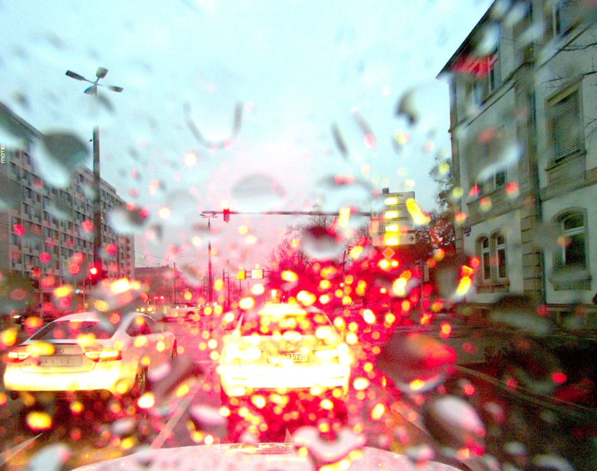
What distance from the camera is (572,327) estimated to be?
12765 mm

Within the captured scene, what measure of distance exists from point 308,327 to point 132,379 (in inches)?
104

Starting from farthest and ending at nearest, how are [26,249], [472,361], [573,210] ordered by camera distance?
[26,249]
[573,210]
[472,361]

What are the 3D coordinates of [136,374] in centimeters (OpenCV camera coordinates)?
(-239, 200, 521)

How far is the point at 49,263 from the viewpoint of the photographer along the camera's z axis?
66.1m

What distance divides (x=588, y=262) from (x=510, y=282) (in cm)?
334

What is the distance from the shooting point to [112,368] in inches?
190

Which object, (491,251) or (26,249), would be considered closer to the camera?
(491,251)

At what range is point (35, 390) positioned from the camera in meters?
4.42

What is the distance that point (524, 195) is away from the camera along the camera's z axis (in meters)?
14.9

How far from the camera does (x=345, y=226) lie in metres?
17.2

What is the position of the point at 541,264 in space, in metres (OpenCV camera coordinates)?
(8.12, 1.08, 14.21)

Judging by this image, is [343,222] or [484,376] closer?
[484,376]

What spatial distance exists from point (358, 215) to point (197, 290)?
30.5 m

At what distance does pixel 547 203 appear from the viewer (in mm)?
14277

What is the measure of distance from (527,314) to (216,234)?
5839cm

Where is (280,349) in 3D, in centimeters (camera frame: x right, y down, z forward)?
(-26, 145, 484)

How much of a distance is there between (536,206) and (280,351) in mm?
12908

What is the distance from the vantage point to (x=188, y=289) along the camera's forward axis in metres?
47.0

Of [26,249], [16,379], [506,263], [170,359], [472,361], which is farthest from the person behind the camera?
[26,249]

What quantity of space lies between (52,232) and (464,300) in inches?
2860

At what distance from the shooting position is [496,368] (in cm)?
749
